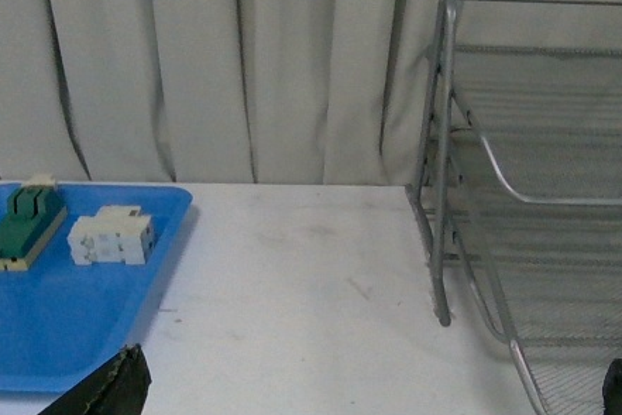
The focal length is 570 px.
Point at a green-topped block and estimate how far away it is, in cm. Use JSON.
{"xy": [20, 223], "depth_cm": 58.0}
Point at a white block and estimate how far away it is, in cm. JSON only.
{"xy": [113, 239], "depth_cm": 55.6}
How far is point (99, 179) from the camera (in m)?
0.733
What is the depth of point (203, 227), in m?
0.650
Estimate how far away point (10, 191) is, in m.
0.658
